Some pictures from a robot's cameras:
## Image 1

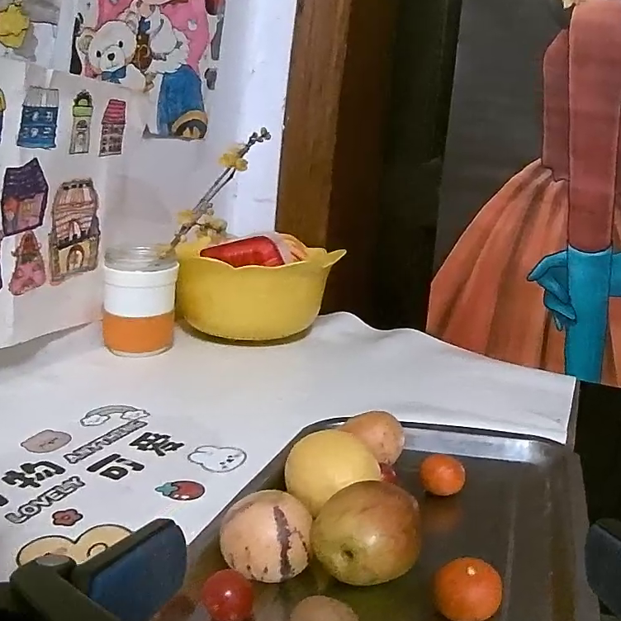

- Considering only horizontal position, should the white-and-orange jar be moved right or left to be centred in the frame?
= right
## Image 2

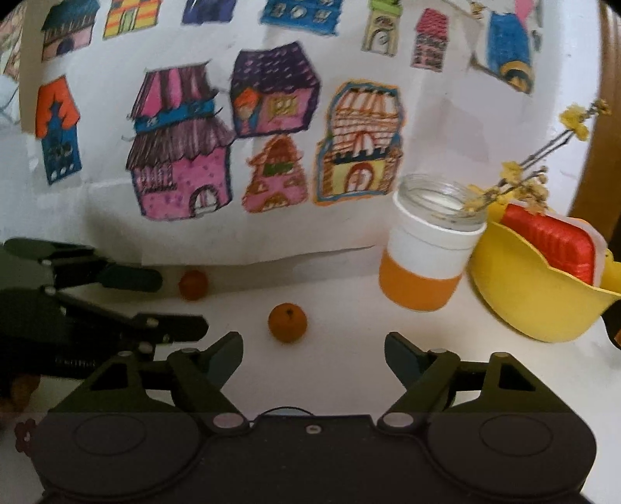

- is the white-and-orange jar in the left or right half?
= right
